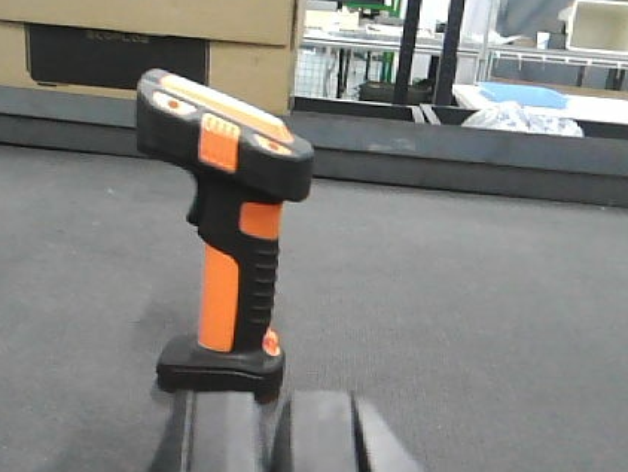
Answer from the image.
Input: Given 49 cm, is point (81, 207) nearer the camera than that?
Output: Nope
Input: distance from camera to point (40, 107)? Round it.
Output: Roughly 98 cm
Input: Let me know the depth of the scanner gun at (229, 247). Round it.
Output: Roughly 41 cm
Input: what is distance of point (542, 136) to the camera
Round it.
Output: Roughly 96 cm
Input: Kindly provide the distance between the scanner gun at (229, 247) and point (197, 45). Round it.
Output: Roughly 63 cm
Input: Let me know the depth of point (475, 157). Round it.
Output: Roughly 97 cm
